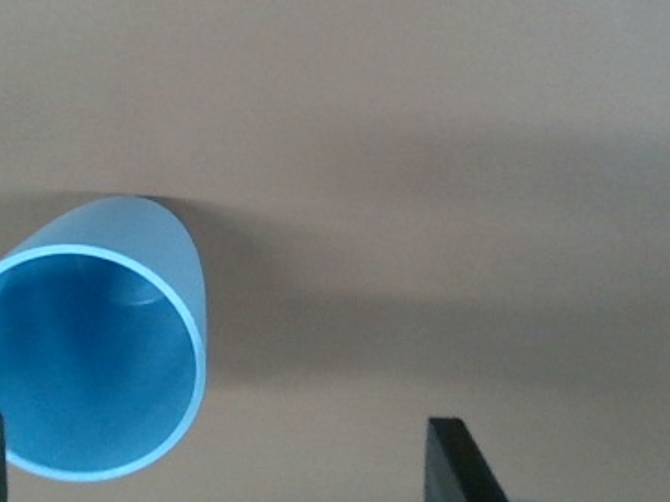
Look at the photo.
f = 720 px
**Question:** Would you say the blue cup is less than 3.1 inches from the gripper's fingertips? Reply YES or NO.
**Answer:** NO.

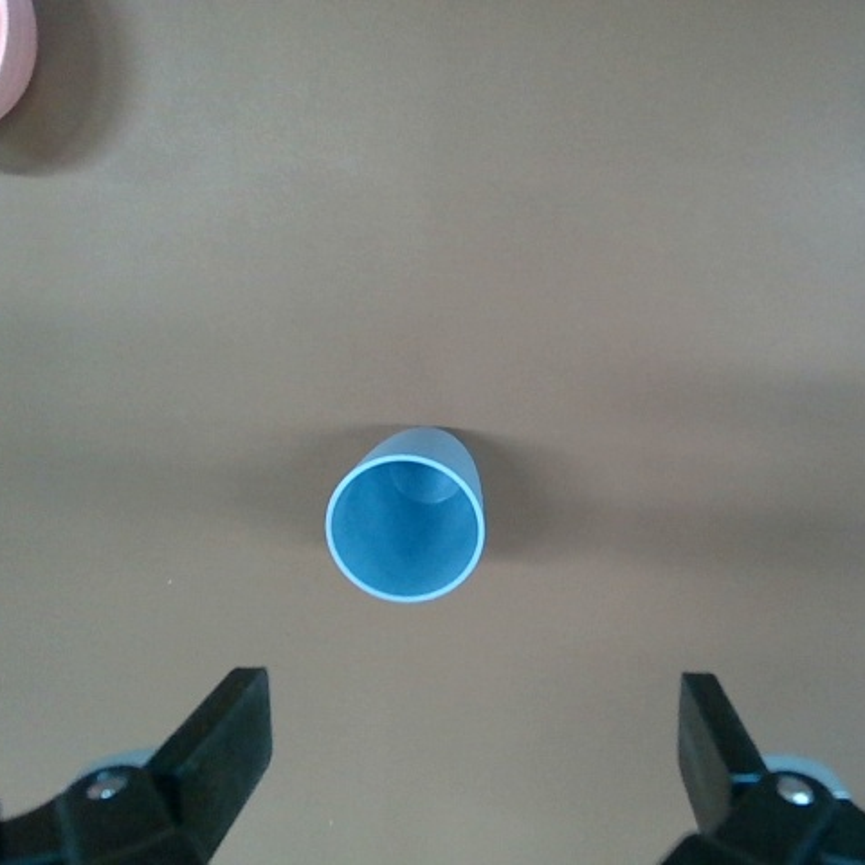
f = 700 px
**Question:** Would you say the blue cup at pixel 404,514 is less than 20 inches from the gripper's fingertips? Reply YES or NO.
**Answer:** YES.

